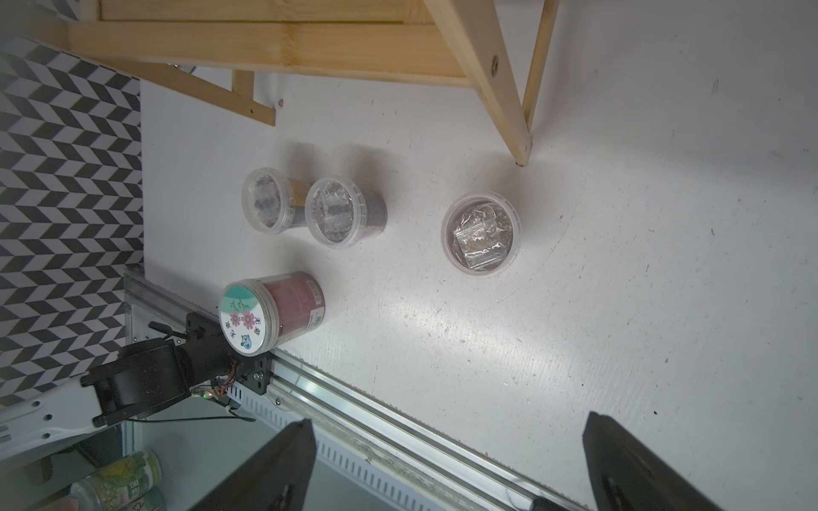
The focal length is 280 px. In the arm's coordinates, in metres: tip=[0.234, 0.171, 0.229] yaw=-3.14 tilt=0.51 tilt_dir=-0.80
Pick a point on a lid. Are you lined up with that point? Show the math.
Lid: at (248, 311)
Where the gripper would land: (509, 298)
Offset right in the picture ≈ -0.270 m
Offset up in the picture ≈ -0.020 m
Picture right, in the arm's axes = (cos(yaw), sin(yaw)) = (cos(-3.14), sin(-3.14)) = (-1.000, -0.002)
Picture up, in the arm's axes = (-sin(yaw), cos(yaw)) = (0.002, -1.000)
Move = offset right * picture right + offset up * picture up = -0.270 * (-1.000, -0.002) + (-0.020) * (0.002, -1.000) = (0.270, 0.021) m
New position = tip + move = (0.234, 0.171) + (0.270, 0.021) = (0.504, 0.192) m
Length of the move = sqrt(0.270^2 + 0.021^2) = 0.271 m
Lined up (within 0.02 m)? 0.271 >= 0.02, so no
